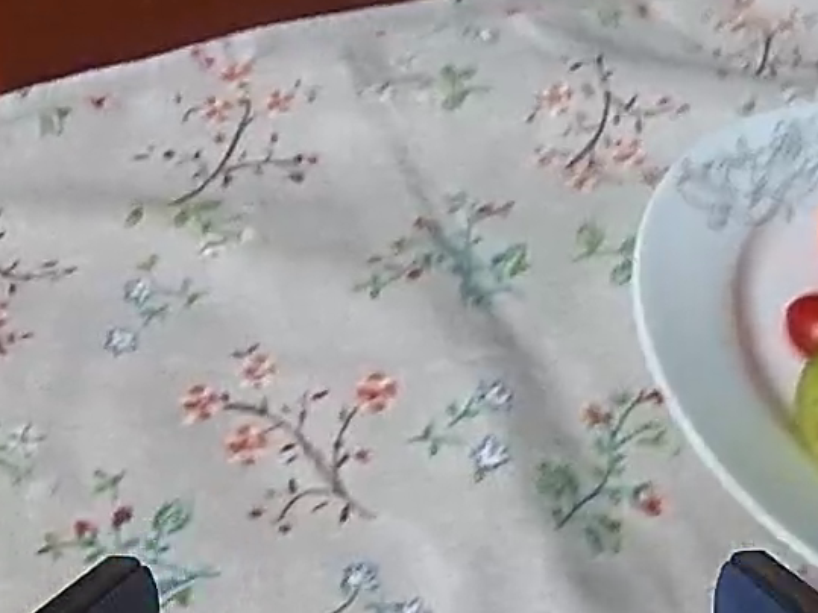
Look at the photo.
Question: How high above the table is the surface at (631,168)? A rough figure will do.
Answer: 0 in.

